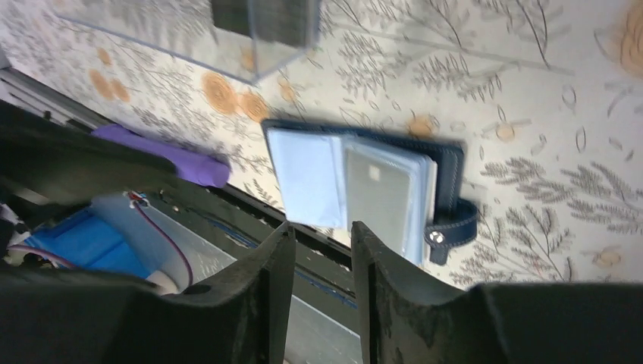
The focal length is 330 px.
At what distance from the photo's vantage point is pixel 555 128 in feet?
0.554

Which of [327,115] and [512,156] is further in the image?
[327,115]

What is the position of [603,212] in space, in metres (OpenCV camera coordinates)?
(0.155, 0.015, 0.180)

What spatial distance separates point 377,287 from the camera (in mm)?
79

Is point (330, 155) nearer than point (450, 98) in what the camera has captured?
No

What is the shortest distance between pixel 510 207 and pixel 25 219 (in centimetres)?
51.1

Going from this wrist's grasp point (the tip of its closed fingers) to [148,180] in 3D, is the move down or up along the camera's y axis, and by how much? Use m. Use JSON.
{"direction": "up", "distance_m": 0.021}

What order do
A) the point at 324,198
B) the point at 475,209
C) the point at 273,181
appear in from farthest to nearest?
1. the point at 273,181
2. the point at 324,198
3. the point at 475,209

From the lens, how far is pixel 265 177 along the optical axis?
0.330 m

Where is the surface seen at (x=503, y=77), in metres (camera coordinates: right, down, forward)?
(0.092, -0.056, 0.168)

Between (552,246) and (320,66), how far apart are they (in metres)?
0.192

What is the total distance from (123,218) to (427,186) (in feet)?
2.223

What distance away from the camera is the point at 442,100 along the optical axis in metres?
0.192

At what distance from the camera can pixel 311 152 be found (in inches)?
10.15

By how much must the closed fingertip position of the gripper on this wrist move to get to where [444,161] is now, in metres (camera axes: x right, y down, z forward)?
(0.075, -0.034, 0.054)

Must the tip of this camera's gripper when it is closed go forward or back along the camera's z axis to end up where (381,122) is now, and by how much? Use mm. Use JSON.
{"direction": "forward", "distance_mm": 73}

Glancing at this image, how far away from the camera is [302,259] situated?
0.385 meters

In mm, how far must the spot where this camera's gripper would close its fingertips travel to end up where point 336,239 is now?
183

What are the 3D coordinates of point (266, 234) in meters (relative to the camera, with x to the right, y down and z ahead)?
(-0.070, 0.059, 0.396)

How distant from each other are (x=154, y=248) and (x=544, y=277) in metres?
0.687

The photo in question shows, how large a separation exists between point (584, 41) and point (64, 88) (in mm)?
592

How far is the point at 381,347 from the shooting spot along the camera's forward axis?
0.233 ft

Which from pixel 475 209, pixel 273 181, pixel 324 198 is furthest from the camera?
pixel 273 181

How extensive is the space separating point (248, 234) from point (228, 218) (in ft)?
0.111

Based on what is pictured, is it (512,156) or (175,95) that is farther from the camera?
(175,95)

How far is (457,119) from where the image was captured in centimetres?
19.4

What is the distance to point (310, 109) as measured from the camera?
248 millimetres
